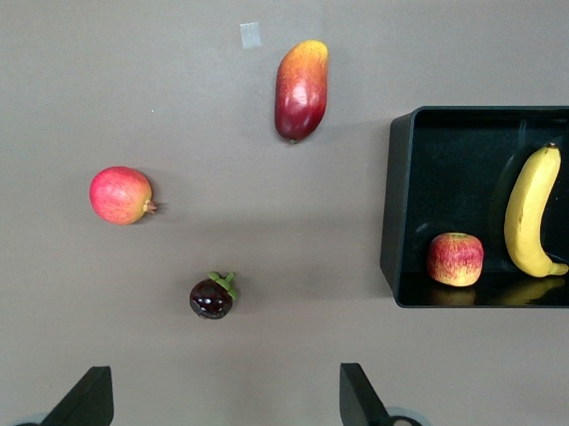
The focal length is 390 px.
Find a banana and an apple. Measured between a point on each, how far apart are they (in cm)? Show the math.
Banana: pixel (536, 179), depth ~ 50.2 cm
Apple: pixel (456, 252), depth ~ 50.6 cm
Difference in the image plane ~ 14.2 cm
Depth difference = 50.6 - 50.2 = 0.4 cm
Total distance = sqrt(difference in the image plane**2 + depth difference**2) = sqrt(14.2**2 + 0.4**2) = 14.2 cm
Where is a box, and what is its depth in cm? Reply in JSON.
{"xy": [456, 158], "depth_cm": 52.9}
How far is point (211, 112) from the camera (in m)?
0.52
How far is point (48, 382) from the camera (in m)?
0.63
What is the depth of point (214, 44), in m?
0.50
